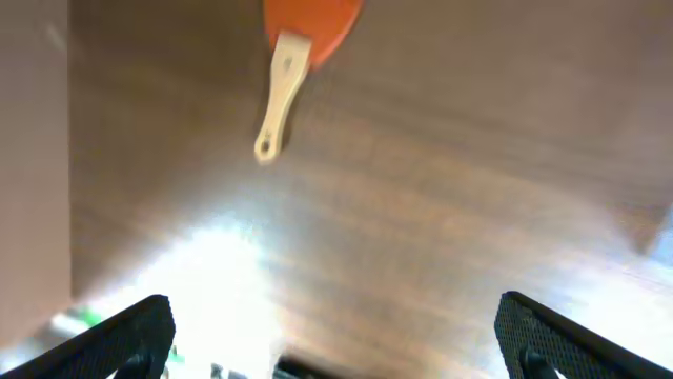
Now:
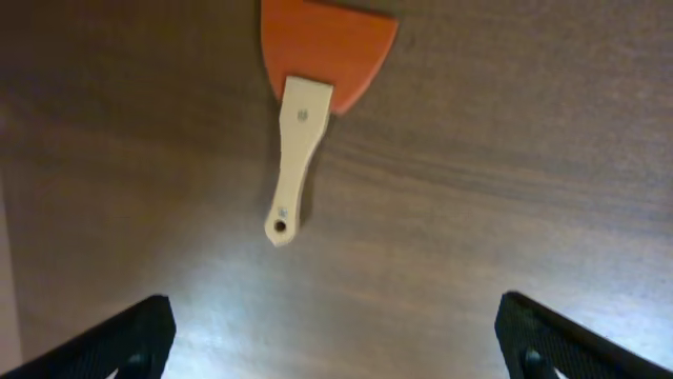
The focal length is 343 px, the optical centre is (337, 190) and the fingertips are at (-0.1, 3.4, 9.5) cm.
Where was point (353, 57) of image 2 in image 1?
[329, 18]
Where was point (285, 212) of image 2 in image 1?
[269, 135]
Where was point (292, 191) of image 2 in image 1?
[277, 121]
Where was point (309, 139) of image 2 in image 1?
[292, 81]
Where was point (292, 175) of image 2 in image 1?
[277, 107]
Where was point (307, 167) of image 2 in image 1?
[289, 103]
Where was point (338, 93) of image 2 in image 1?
[315, 46]
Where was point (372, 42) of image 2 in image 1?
[344, 8]
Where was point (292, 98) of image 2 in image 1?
[282, 47]
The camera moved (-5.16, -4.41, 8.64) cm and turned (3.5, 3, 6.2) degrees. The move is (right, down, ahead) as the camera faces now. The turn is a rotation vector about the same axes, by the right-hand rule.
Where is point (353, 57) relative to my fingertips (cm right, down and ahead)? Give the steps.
Match in image 1: (329, 18)
Lens distortion: small
With the camera's turn undone = (329, 18) rotated by (-3.5, -3, -6.2) degrees = (294, 46)
Shift in x = 294 - 353 = -59 px
Pixels from centre = 294 - 337 = -43 px
Depth = (focal length * move right - pixels from centre * move ahead) / shift = (343 * (-5.16) - (-43) * 8.64) / (-59) = (-1769.88 - (-371.52)) / (-59) = -1398.36 / (-59) = 23.7 cm
Right of the camera = (x - centre x) * depth / focal length = (353 - 337) * 23.7 / 343 = 1.1 cm
Down from the camera = (y - centre y) * depth / focal length = (57 - 190) * 23.7 / 343 = -9.2 cm
From the fingertips = (right, down, depth) - fingertips = (1.1, -9.2, 23.7) - (-0.1, 3.4, 9.5) = (1.2, -12.6, 14.2) cm
Between the fingers? no
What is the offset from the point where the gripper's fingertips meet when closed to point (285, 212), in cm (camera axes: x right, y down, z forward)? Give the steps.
Match in image 1: (269, 135)
Lens distortion: small
With the camera's turn undone = (269, 135) rotated by (-3.5, -3, -6.2) degrees = (246, 164)
Shift in y = 164 - 212 = -48 px
Pixels from centre = 164 - 190 = -26 px
Depth = (focal length * move down - pixels from centre * move ahead) / shift = (343 * (-4.41) - (-26) * 8.64) / (-48) = (-1512.63 - (-224.64)) / (-48) = -1287.99 / (-48) = 26.8 cm
Right of the camera = (x - centre x) * depth / focal length = (285 - 337) * 26.8 / 343 = -4.1 cm
Down from the camera = (y - centre y) * depth / focal length = (212 - 190) * 26.8 / 343 = 1.7 cm
From the fingertips = (right, down, depth) - fingertips = (-4.1, 1.7, 26.8) - (-0.1, 3.4, 9.5) = (-4.0, -1.7, 17.3) cm
Between the fingers? no
